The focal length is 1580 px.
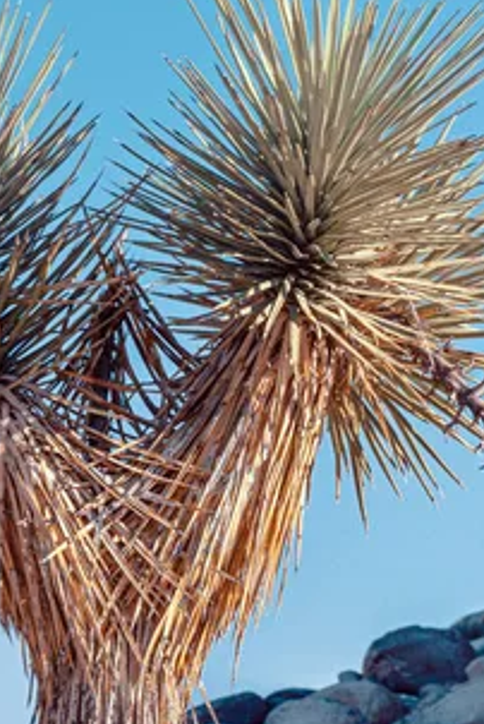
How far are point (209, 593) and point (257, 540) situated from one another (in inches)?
14.3

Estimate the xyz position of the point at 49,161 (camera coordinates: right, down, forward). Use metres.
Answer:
(-1.05, -1.09, 8.59)

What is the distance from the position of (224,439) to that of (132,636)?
107cm

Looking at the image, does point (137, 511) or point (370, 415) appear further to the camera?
point (370, 415)

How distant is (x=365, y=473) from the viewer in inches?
365

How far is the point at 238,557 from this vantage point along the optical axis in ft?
26.0

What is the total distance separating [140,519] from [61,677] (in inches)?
35.5

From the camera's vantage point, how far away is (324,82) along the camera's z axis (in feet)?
27.0

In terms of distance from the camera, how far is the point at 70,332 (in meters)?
8.24

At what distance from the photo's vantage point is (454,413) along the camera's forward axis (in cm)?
879

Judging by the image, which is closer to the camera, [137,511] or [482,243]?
[137,511]

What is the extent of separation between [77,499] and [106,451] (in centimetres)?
62

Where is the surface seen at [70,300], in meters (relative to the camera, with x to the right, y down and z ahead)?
(-0.90, -0.32, 8.23)

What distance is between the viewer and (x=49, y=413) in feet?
26.2

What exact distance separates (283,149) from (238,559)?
2086mm

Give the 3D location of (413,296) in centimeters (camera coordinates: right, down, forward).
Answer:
(89, -34, 829)

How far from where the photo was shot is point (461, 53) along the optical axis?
27.9ft

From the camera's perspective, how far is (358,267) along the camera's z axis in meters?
8.29

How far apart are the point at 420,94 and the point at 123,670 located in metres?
3.36

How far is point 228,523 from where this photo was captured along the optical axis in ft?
25.3
